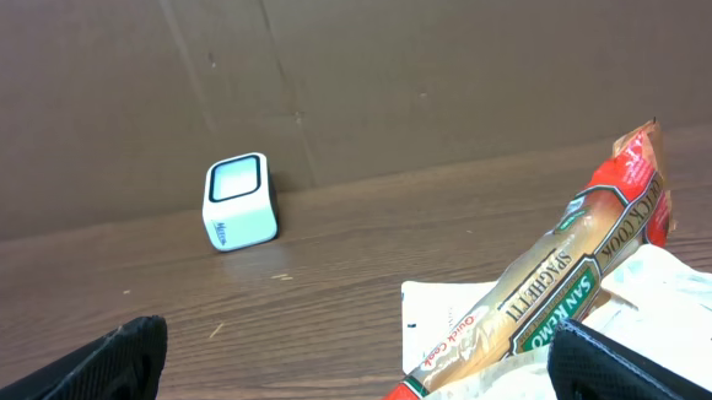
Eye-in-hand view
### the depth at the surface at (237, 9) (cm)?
54.6

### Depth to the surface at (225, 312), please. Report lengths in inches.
16.4

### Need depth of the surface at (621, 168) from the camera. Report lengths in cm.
26.7

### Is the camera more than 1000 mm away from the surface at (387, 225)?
No.

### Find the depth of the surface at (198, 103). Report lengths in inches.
24.4

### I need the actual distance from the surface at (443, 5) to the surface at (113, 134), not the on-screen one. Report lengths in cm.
56.3

